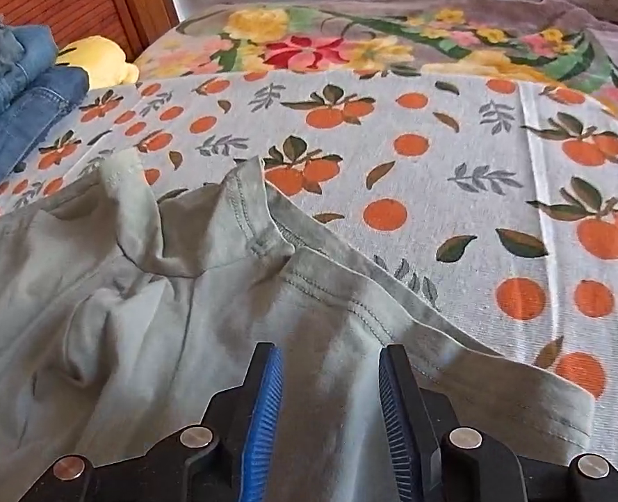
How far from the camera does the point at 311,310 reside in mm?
150

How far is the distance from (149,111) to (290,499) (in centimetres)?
29.7

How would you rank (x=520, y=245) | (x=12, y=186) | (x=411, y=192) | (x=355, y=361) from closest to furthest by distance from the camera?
(x=355, y=361)
(x=520, y=245)
(x=411, y=192)
(x=12, y=186)

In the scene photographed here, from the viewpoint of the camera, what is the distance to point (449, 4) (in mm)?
1007

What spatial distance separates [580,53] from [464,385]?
3.330 feet

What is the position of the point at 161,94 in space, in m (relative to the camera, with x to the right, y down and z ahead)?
(-0.124, -0.130, 0.326)

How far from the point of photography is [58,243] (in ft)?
0.632

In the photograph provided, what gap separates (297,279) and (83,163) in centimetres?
21.7

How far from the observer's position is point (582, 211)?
0.555 feet

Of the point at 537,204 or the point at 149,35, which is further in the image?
the point at 149,35

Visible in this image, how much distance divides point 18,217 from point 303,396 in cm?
21.1

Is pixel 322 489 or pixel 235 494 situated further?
pixel 322 489

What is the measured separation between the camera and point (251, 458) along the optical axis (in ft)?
0.255

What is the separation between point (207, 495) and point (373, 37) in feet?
3.403

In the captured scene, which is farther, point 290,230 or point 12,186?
point 12,186

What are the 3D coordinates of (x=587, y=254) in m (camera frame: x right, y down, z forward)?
(0.118, 0.001, 0.155)

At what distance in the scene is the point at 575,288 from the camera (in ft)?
0.478

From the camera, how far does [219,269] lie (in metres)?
0.165

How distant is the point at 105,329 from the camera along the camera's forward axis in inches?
5.79

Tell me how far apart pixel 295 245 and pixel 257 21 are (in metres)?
1.108

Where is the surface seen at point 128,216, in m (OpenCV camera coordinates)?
(-0.084, -0.016, 0.188)

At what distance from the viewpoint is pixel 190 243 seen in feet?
0.584

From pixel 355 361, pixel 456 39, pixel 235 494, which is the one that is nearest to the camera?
pixel 235 494
